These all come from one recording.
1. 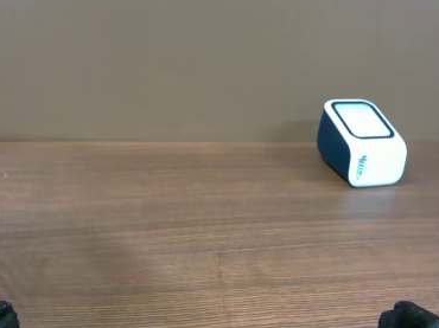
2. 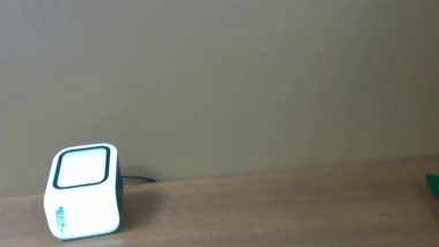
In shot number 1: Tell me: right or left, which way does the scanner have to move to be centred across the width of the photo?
left

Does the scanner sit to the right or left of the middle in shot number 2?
left

